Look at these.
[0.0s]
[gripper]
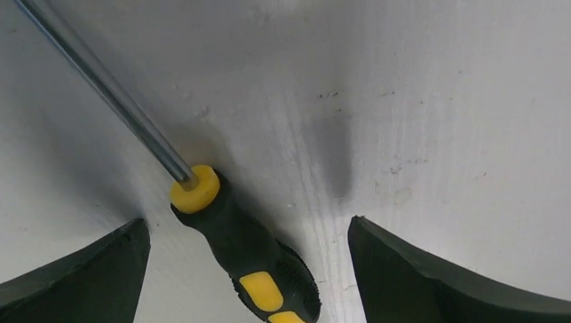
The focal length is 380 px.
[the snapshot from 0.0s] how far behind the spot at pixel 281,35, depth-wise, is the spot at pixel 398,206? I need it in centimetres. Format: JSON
{"estimate_cm": 6.4}

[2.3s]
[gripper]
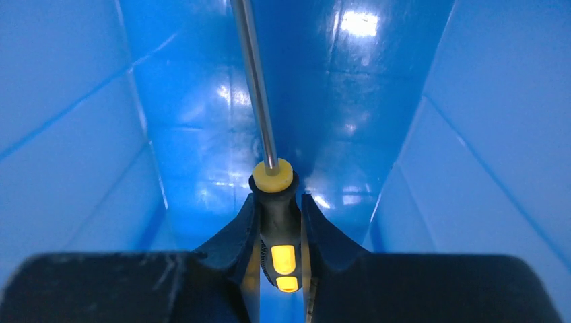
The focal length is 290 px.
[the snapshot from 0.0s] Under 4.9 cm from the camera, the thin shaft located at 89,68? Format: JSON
{"estimate": false}

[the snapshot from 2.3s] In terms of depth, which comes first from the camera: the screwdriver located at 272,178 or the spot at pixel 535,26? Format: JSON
{"estimate": "spot at pixel 535,26"}

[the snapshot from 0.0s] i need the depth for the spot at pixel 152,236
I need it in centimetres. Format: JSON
{"estimate_cm": 15.3}

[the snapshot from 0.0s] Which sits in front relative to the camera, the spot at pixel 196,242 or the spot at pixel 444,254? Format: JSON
{"estimate": "spot at pixel 196,242"}

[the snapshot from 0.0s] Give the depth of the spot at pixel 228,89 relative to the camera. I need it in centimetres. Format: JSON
{"estimate_cm": 10.9}

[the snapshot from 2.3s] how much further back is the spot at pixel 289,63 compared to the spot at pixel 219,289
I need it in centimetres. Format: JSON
{"estimate_cm": 7.4}

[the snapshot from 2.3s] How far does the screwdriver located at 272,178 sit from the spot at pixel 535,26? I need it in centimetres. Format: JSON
{"estimate_cm": 9.7}

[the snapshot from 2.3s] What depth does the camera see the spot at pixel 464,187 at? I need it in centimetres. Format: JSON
{"estimate_cm": 9.9}

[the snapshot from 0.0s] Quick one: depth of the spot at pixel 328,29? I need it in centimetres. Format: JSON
{"estimate_cm": 10.1}

